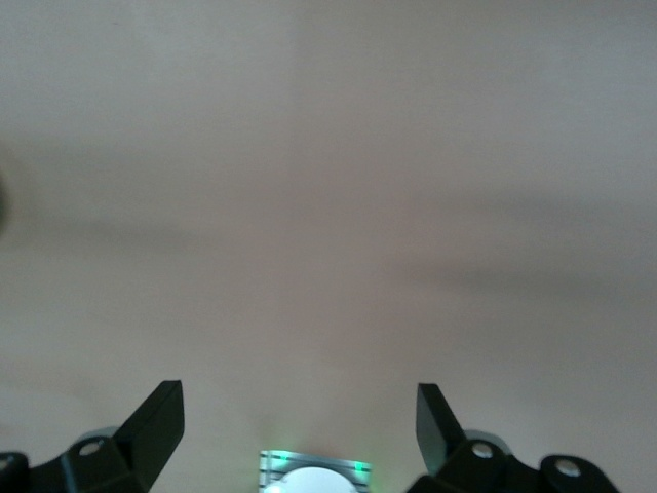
### How far into the scene is pixel (25,133), counting from the camera?
53.5 cm

### Does pixel (406,340) or pixel (600,144) sit farther from the camera?
pixel (406,340)

### What's the distance from my viewpoint to pixel (76,276)?
60.7 cm

### please estimate depth for pixel (332,415)
66.1 cm

### Which is nearer in depth, pixel (640,432) or pixel (636,168)?
pixel (636,168)

### Estimate the real-world distance between pixel (76,276) and pixel (640,432).
91.8 cm

### How far do you reckon pixel (600,144) is from pixel (332,415)?
55.3 cm

